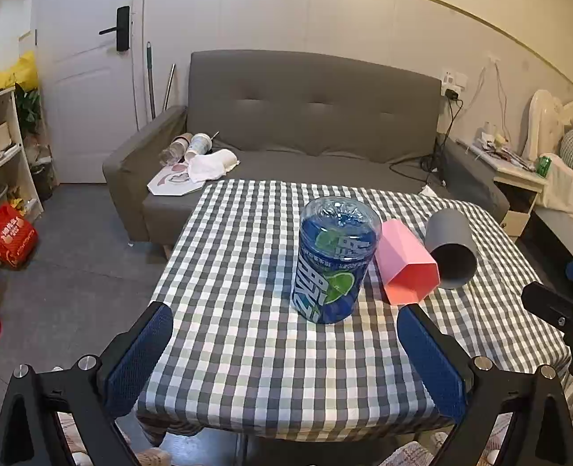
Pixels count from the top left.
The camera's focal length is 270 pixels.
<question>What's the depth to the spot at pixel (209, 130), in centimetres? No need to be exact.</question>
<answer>Maybe 112 cm.</answer>
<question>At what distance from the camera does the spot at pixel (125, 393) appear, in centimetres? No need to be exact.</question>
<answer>Somewhere near 6 cm.</answer>
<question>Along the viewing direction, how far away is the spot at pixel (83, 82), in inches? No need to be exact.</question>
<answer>About 41 in.</answer>
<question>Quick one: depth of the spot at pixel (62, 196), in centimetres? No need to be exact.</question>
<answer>About 134 cm.</answer>
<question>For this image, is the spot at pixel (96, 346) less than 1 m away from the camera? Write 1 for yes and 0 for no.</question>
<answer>1</answer>
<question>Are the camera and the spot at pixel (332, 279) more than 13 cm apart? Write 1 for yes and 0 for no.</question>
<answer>1</answer>
